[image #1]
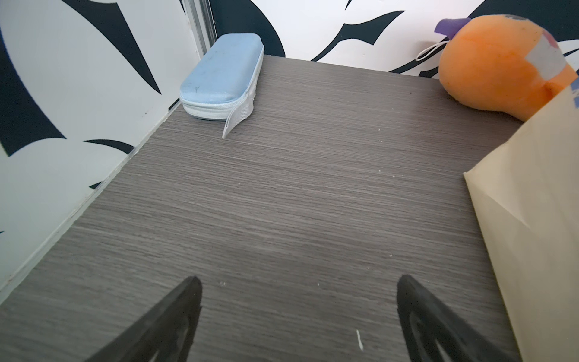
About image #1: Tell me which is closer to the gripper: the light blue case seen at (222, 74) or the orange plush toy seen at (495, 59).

The light blue case.

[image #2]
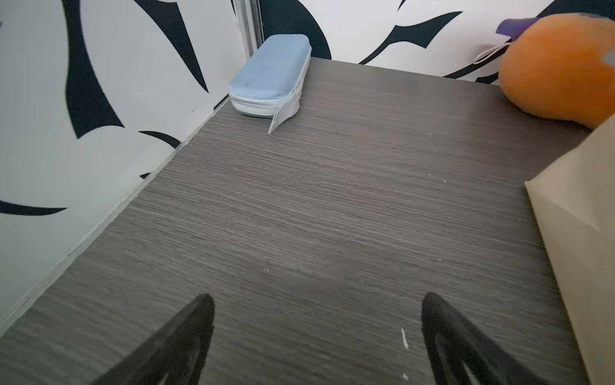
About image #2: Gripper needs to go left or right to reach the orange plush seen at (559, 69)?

Right.

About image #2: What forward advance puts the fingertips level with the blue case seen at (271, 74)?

231 mm.

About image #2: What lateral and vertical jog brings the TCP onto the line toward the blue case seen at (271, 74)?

Left: 52 mm, up: 83 mm.

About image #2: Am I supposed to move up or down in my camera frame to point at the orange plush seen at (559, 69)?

Up.

